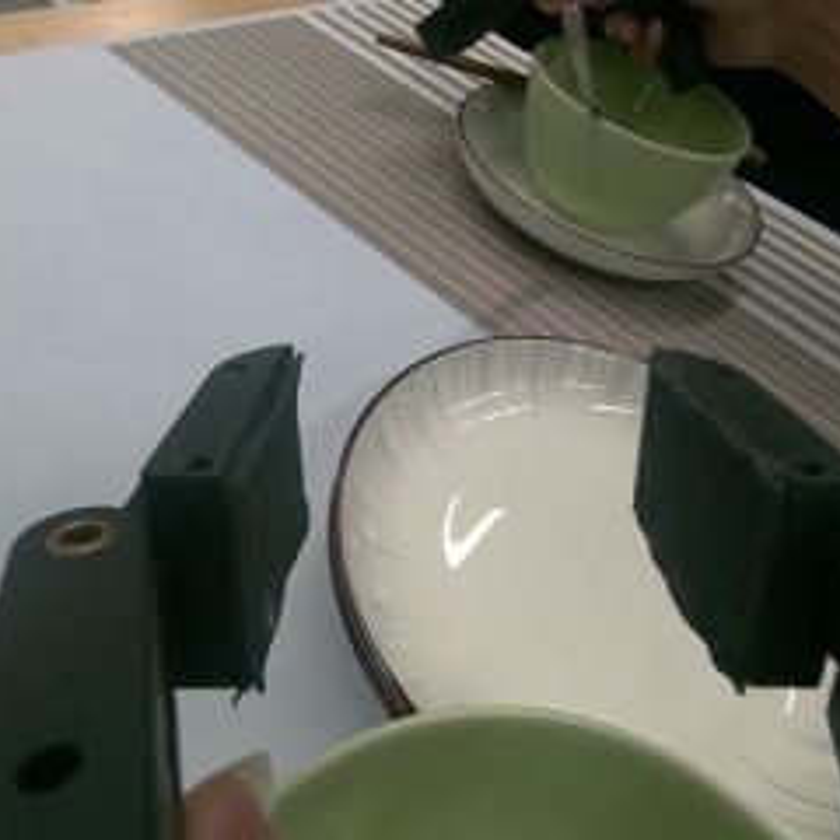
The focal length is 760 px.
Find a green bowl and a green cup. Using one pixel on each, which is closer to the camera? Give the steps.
Green bowl: at (631, 166), depth ≈ 36.5 cm
Green cup: at (530, 775), depth ≈ 13.3 cm
Compare the depths: 13.3 < 36.5
Closer: green cup
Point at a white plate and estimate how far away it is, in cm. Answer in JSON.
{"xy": [705, 239], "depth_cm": 41.7}
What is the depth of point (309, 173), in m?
0.391
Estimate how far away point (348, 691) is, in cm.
21.7
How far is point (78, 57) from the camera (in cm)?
40.7
